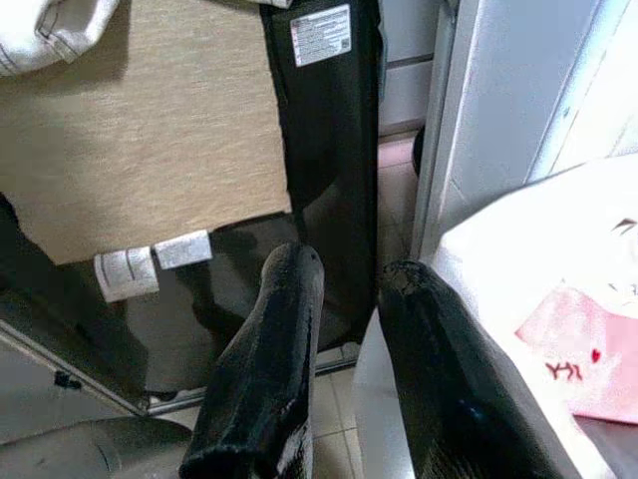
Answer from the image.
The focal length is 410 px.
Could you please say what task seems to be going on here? The gripper seems to be handling clothes or other fabric items at the fabric-sided container.
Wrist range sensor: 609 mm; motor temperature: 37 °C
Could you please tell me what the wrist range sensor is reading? It reads 609 mm.
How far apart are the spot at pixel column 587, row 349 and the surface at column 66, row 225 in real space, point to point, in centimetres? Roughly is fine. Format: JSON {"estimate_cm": 53}
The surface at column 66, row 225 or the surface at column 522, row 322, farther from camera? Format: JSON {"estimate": "surface at column 66, row 225"}
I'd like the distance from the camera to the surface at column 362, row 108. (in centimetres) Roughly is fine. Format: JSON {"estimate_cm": 47}
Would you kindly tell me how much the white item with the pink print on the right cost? I'm sorry, but the photo doesn't show its price, so I can't tell.
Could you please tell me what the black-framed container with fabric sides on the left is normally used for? A container like that is normally used for holding laundry or other household items.
